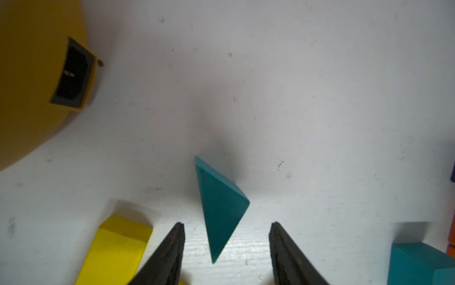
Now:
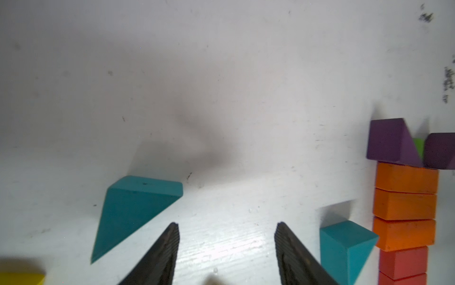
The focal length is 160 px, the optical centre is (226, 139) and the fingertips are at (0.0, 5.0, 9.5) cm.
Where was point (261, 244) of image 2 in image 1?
[334, 246]
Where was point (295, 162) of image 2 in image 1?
[378, 171]
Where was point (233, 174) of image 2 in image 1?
[319, 171]
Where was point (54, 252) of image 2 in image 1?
[161, 210]
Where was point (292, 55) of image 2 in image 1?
[391, 62]
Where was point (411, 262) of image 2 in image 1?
out of view
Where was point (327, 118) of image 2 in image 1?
[416, 131]
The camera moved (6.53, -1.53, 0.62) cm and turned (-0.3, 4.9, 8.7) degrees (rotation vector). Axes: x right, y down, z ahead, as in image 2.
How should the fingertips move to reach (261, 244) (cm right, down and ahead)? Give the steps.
In image 1: (334, 246)
Lens distortion: small
Corrected for the turn = (334, 246) rotated by (0.3, -4.9, -8.7) degrees = (329, 223)
Disparity in x = 329 - 261 = 68 px
Pixels from centre = 329 - 226 = 103 px
Depth = (focal length * move right - pixels from centre * move ahead) / disparity = (160 * 6.53 - 103 * 0.62) / 68 = (1044.8 - 63.86) / 68 = 980.94 / 68 = 14.4 cm
Right of the camera ~ 3.2 cm
Down from the camera ~ 8.9 cm
From the fingertips = (right, down, depth) - fingertips = (3.2, 8.9, 14.4) - (0.0, 5.0, 9.5) = (3.2, 3.9, 4.9) cm
Would the fingertips close on that exact spot? no
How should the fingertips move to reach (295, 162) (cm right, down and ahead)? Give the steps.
In image 1: (378, 171)
Lens distortion: small
Corrected for the turn = (378, 171) rotated by (0.3, -4.9, -8.7) degrees = (357, 147)
Disparity in x = 357 - 295 = 62 px
Pixels from centre = 357 - 226 = 131 px
Depth = (focal length * move right - pixels from centre * move ahead) / disparity = (160 * 6.53 - 131 * 0.62) / 62 = (1044.8 - 81.22) / 62 = 963.58 / 62 = 15.5 cm
Right of the camera = (x - centre x) * depth / focal length = (295 - 226) * 15.5 / 160 = 6.7 cm
Down from the camera = (y - centre y) * depth / focal length = (162 - 139) * 15.5 / 160 = 2.2 cm
From the fingertips = (right, down, depth) - fingertips = (6.7, 2.2, 15.5) - (0.0, 5.0, 9.5) = (6.7, -2.8, 6.0) cm
Would the fingertips close on that exact spot? no
